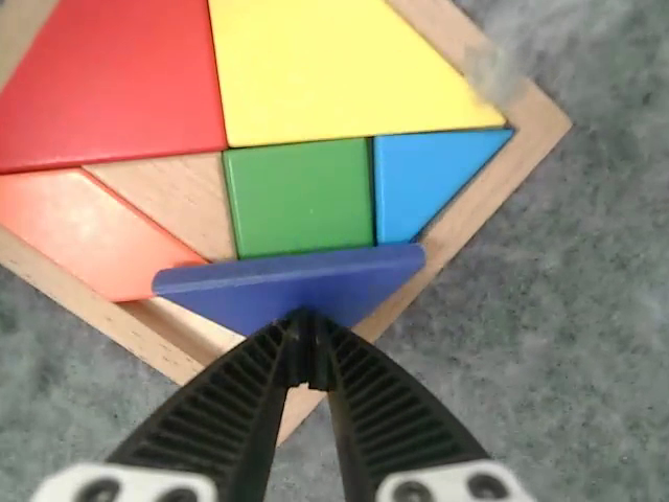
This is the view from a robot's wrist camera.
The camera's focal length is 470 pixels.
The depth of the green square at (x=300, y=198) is 120 mm.
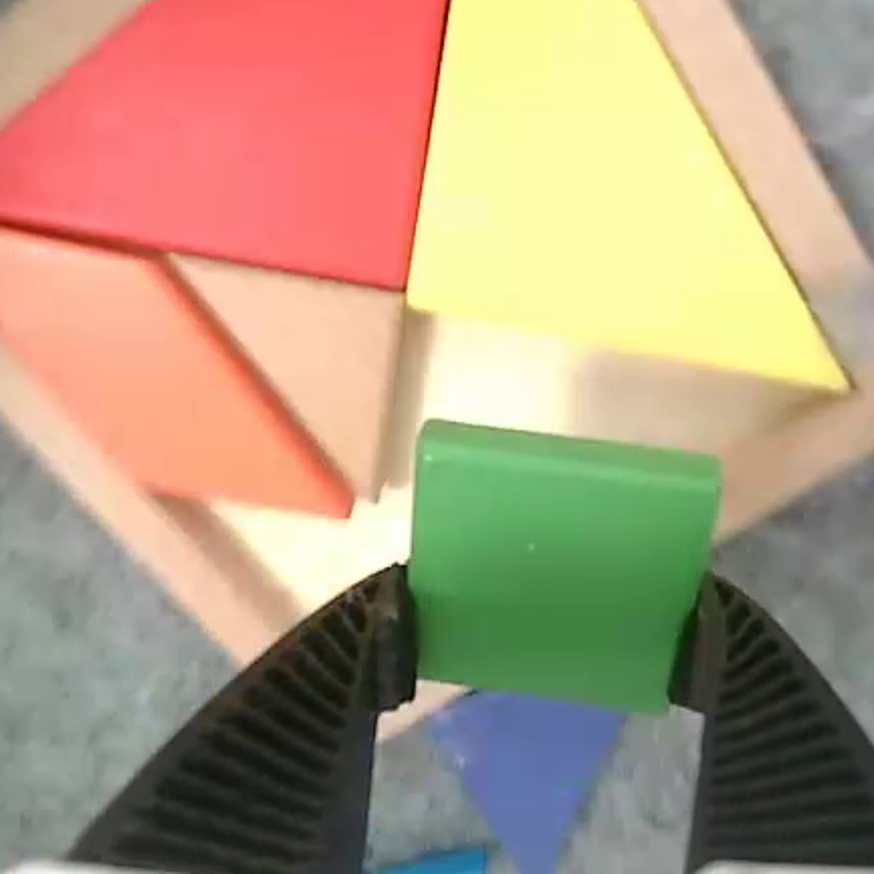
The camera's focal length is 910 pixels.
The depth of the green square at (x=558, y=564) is 116 mm.
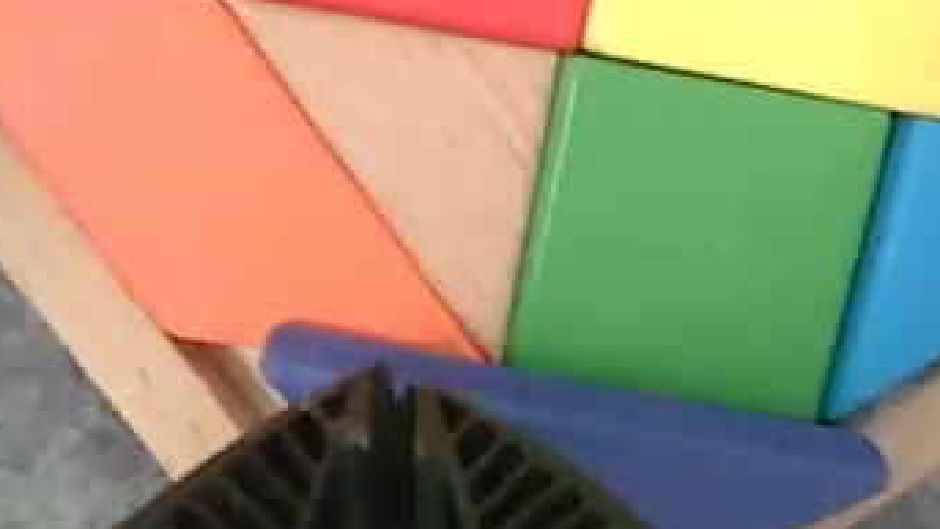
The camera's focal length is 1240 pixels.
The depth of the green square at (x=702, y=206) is 131 mm.
